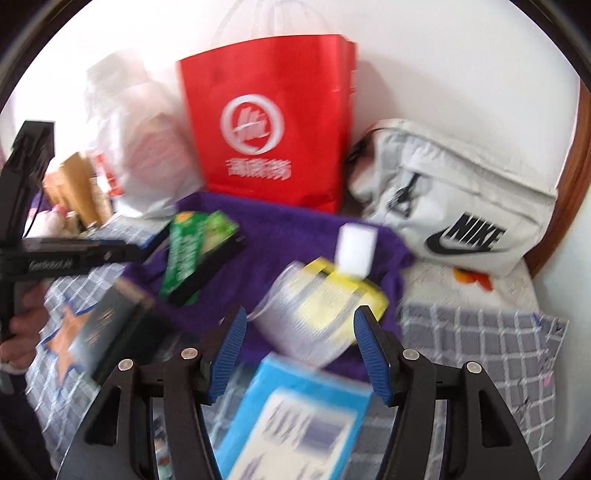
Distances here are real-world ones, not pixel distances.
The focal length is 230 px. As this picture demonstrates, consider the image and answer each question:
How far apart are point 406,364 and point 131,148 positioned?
1.311ft

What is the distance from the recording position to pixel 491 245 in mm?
234

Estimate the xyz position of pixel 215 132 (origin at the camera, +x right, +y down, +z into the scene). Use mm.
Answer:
(-121, -171, 278)

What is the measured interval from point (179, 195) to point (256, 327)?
0.910 feet

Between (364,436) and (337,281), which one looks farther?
(337,281)

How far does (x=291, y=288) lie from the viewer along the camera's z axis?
0.244m

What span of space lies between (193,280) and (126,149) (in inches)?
9.09

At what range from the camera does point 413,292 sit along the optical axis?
26.5 centimetres

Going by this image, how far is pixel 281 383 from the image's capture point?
0.147m

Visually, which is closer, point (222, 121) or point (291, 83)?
point (291, 83)

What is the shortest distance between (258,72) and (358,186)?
20.4 centimetres

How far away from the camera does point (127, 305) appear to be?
0.185m

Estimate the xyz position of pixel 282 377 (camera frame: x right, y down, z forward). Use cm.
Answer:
(-1.3, 9.4, 15.1)

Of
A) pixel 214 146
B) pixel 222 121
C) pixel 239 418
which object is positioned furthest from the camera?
pixel 214 146

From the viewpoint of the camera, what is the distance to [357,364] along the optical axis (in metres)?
0.174

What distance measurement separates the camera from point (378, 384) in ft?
0.234

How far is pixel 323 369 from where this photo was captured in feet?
0.562

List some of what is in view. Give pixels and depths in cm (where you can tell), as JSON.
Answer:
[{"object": "mesh pouch", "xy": [314, 314]}, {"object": "blue box", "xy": [296, 417], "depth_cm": 12.9}]
